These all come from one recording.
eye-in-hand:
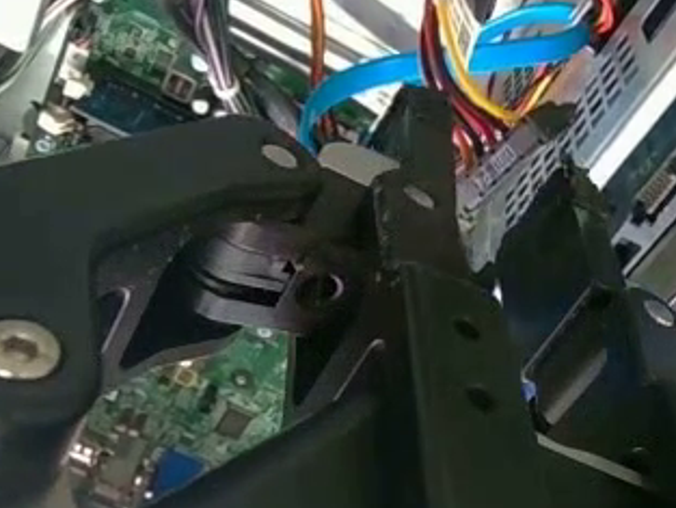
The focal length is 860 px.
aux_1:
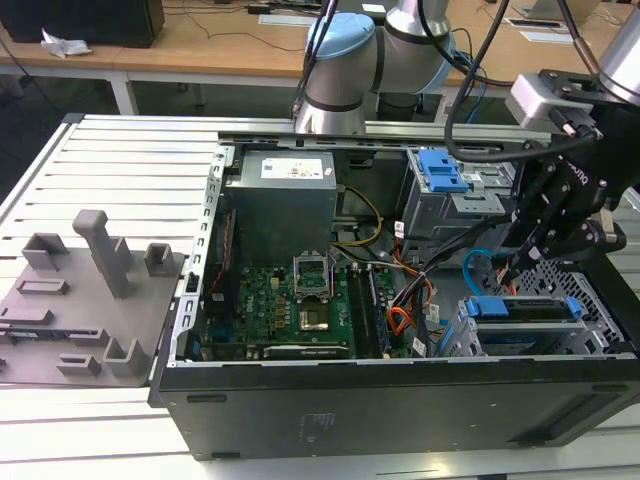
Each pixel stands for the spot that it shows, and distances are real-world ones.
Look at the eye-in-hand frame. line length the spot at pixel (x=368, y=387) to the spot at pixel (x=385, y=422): 1 centimetre
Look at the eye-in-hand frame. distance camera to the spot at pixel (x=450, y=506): 7 centimetres
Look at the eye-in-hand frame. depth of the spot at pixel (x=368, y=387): 9 centimetres
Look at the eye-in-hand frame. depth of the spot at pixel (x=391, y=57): 21 centimetres
